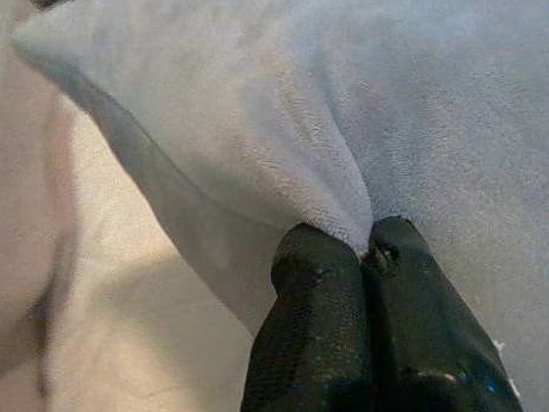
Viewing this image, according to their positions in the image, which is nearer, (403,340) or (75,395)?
(403,340)

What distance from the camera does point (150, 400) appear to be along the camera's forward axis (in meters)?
0.32

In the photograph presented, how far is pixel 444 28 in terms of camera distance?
11.8 cm

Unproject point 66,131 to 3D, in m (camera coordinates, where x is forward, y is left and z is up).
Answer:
(0.612, 0.250, 0.089)

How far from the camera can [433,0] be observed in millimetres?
128

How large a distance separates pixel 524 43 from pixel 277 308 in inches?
3.68

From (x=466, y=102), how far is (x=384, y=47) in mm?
23

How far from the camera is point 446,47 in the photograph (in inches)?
4.46

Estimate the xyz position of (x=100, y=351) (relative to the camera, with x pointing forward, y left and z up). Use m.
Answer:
(0.360, 0.123, -0.104)

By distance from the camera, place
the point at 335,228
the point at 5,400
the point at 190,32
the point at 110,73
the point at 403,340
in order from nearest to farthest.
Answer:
the point at 403,340 → the point at 335,228 → the point at 190,32 → the point at 110,73 → the point at 5,400

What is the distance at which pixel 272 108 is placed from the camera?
101 millimetres

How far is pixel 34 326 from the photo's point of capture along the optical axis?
38.4 cm

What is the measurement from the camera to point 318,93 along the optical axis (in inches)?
4.03

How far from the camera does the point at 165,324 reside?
0.36 metres

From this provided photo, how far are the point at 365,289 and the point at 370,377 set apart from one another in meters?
0.02

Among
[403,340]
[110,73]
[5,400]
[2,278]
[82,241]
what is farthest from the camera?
[82,241]

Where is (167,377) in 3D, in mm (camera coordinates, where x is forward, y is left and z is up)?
(325, 69, -112)

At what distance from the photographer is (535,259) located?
0.09 metres

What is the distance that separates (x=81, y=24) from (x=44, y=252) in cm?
27.9

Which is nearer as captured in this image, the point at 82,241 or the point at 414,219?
the point at 414,219

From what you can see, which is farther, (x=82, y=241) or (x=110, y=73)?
(x=82, y=241)

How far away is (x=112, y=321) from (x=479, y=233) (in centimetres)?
33.5

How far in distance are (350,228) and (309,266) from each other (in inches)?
0.58
